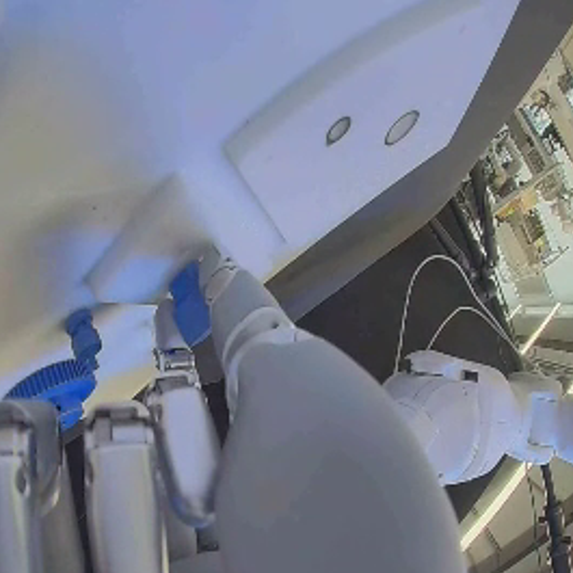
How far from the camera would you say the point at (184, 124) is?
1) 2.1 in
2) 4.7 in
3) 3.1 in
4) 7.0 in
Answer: 3)
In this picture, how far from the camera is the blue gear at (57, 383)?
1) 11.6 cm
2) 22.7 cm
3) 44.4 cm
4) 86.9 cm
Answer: 1)
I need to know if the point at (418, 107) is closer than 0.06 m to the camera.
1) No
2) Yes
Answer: 1)
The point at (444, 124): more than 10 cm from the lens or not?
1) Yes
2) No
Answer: 1)
